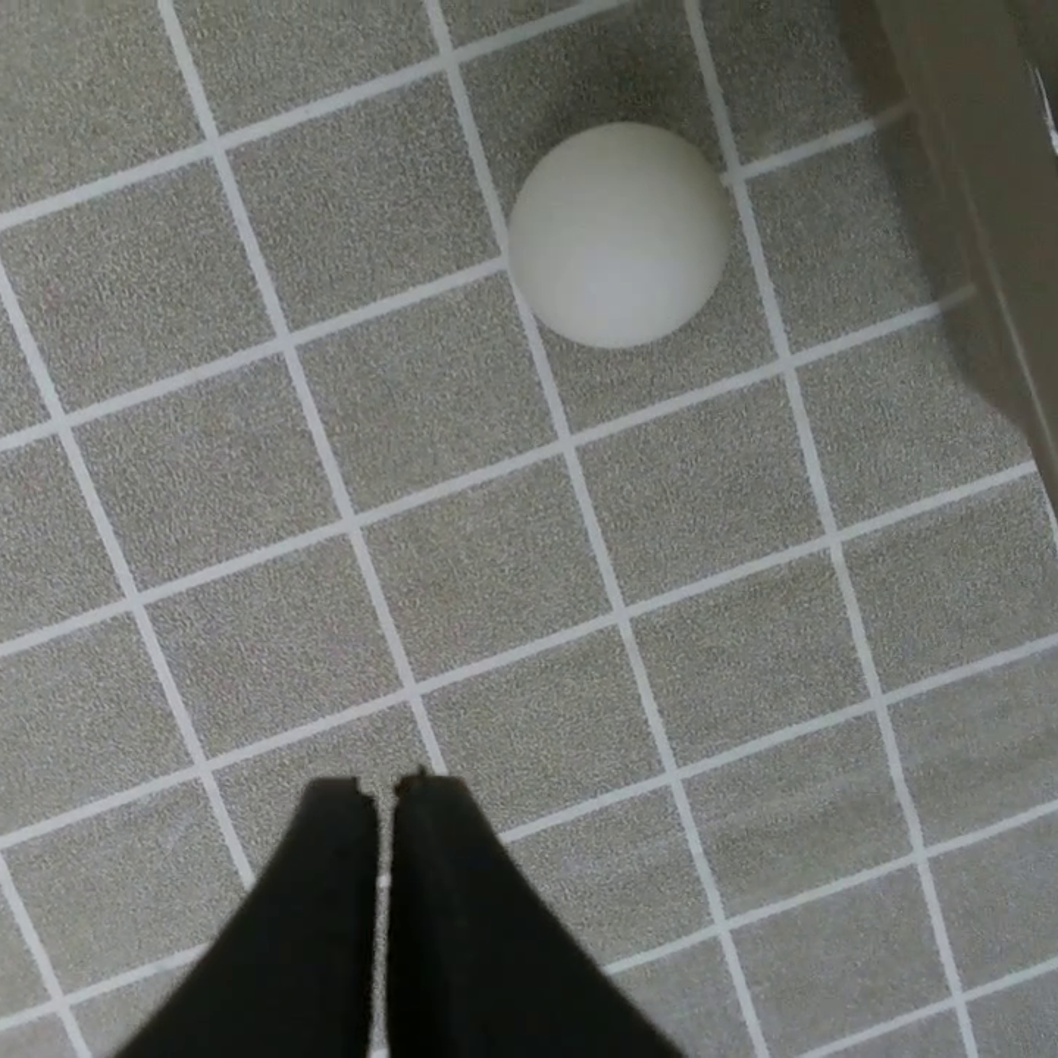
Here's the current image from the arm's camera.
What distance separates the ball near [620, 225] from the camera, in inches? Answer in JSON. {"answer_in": 9.2}
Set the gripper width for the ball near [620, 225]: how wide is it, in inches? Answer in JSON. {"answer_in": 1.6}
